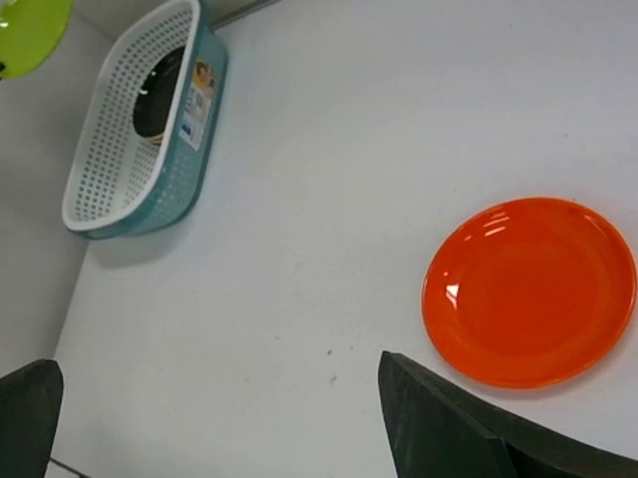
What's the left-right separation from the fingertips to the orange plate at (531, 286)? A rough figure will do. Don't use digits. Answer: Right: two hundred twenty-six millimetres
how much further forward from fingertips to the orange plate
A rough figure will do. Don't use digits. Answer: One hundred ninety millimetres
